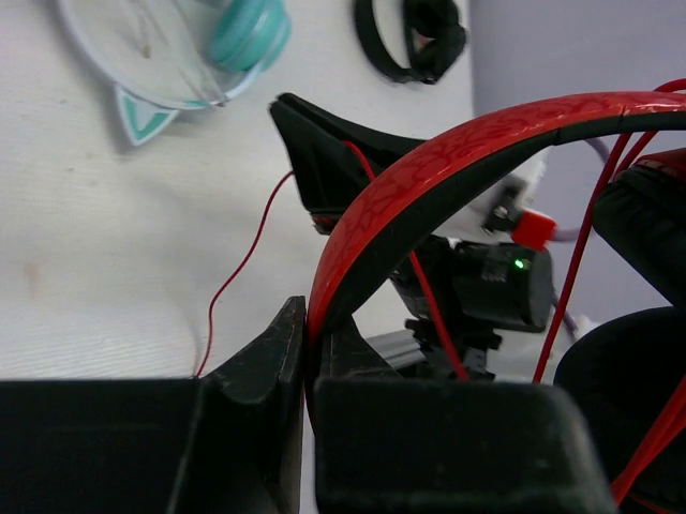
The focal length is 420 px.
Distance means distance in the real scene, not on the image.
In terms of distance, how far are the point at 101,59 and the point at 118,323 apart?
0.219m

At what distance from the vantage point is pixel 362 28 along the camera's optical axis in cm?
56.5

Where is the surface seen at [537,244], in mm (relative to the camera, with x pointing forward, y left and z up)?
(235, -114, 9)

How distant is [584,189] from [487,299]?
55.5cm

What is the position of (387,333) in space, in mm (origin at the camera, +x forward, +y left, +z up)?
(603, -75, -104)

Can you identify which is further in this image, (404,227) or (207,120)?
(207,120)

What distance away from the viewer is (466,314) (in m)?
0.329

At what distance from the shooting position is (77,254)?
0.343 metres

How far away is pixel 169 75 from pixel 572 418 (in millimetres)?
447

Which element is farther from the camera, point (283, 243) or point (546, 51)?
point (546, 51)

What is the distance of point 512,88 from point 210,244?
68.0 cm

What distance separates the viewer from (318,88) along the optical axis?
528mm

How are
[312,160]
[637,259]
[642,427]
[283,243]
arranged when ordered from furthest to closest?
[283,243]
[312,160]
[642,427]
[637,259]

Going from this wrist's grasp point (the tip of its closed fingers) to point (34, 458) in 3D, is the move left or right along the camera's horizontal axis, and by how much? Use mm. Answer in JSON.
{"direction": "left", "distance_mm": 17}

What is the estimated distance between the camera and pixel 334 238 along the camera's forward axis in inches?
4.73

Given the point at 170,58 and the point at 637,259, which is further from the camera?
the point at 170,58

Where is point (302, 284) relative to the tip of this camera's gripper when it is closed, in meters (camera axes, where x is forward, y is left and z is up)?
(0.352, 0.033, -0.011)

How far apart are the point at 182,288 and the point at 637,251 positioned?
0.366 m

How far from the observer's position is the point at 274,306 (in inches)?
18.66

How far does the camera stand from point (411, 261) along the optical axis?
30.9 centimetres

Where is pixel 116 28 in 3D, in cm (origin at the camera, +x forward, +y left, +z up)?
(36.7, 19.3, 20.5)

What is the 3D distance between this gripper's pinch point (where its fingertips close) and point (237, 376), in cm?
7.1

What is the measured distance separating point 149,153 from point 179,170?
0.031 metres

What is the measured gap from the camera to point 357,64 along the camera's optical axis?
1.891 feet

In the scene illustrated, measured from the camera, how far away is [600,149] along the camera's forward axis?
0.702m

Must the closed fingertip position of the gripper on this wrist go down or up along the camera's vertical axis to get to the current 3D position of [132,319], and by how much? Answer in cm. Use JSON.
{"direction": "down", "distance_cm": 3.5}

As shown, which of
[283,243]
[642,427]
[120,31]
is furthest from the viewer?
[283,243]
